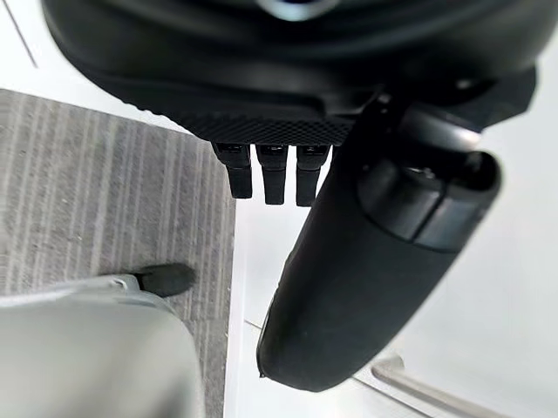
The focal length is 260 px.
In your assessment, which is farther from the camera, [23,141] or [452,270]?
[23,141]

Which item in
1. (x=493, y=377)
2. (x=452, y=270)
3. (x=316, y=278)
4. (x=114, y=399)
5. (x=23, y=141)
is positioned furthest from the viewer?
(x=23, y=141)

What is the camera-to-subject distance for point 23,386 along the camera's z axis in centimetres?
10.3

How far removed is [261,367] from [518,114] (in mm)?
96

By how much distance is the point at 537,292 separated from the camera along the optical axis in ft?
0.477

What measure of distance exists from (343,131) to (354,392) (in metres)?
0.271

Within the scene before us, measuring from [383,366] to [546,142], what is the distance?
0.636 ft

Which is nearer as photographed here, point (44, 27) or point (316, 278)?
point (316, 278)

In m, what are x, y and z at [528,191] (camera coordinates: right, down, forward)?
(0.140, -0.019, 0.154)

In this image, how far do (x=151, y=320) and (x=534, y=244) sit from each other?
0.771 feet

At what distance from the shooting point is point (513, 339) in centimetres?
15.2

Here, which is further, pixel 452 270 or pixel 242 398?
pixel 242 398

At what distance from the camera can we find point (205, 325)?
617mm

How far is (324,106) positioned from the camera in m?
0.052

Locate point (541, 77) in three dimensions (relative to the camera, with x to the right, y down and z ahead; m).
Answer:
(0.148, -0.087, 0.152)

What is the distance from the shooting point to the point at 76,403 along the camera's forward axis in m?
0.109

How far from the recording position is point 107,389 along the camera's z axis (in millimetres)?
122

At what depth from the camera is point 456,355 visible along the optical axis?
180 mm

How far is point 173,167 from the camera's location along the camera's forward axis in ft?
2.040

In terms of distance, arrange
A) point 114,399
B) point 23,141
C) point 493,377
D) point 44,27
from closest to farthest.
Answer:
point 114,399, point 493,377, point 44,27, point 23,141

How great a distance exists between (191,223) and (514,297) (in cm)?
60.7

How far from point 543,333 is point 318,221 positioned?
0.167 metres

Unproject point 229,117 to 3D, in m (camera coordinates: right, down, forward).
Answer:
(-0.015, -0.025, 0.062)
